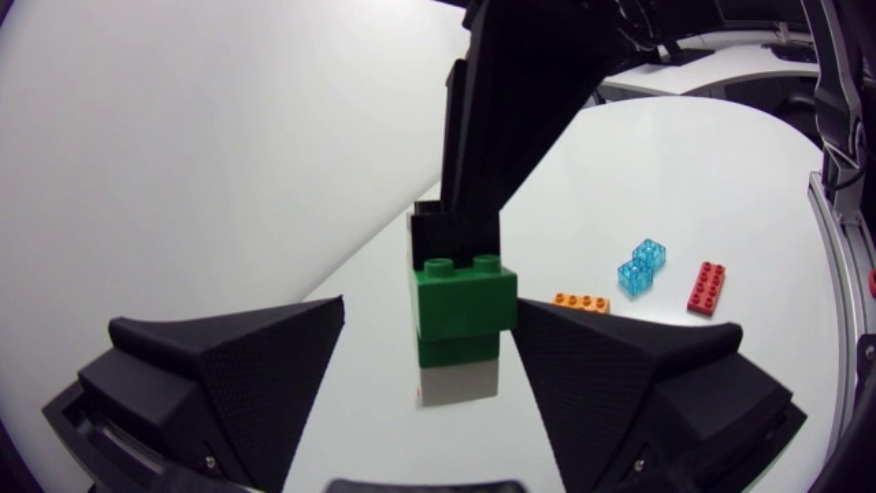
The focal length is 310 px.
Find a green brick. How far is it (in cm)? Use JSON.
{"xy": [463, 299], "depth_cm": 9.1}
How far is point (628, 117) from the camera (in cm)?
63.9
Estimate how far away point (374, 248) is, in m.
0.69
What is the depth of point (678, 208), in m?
0.33
